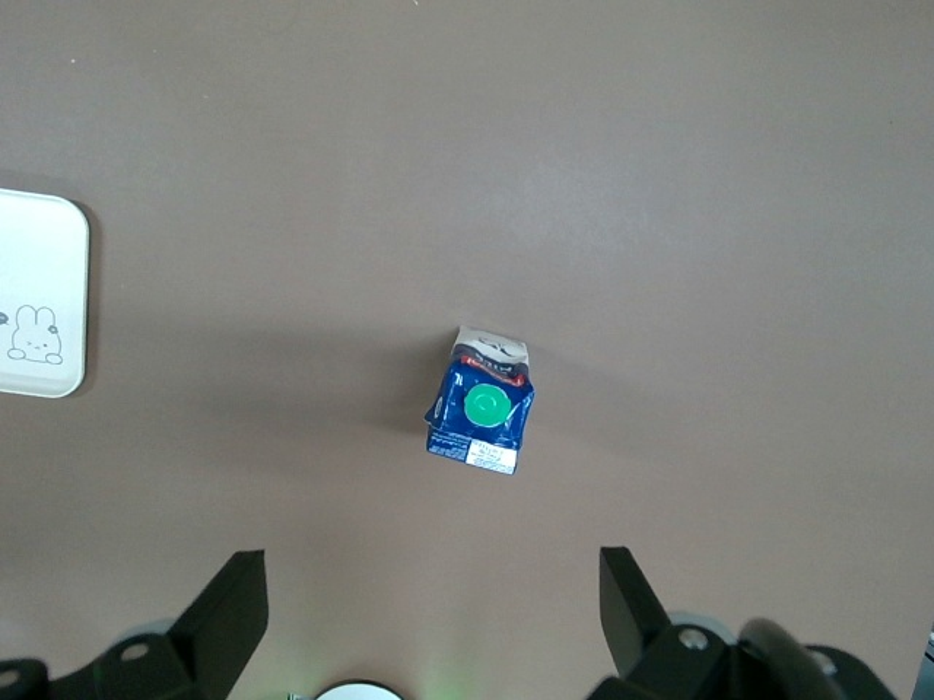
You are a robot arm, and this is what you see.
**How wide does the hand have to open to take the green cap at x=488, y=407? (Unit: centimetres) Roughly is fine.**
4 centimetres

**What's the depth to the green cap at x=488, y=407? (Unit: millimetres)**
432 millimetres

